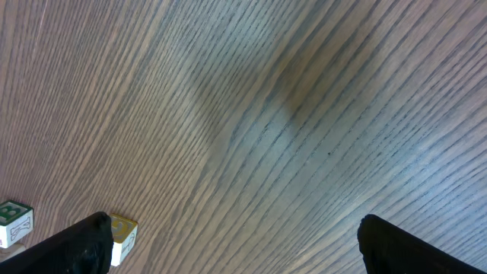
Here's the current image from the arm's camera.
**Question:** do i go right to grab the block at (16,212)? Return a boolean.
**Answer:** False

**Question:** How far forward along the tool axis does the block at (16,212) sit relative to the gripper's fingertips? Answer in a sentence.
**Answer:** Moving straight along its axis, the tool tip reaches the level of the block at (16,212) after 127 millimeters.

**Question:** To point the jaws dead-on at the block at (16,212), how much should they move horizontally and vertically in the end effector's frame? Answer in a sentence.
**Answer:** The in-plane displacement from the gripper axis to the block at (16,212) amounts to 238 millimeters left and 109 millimeters down.

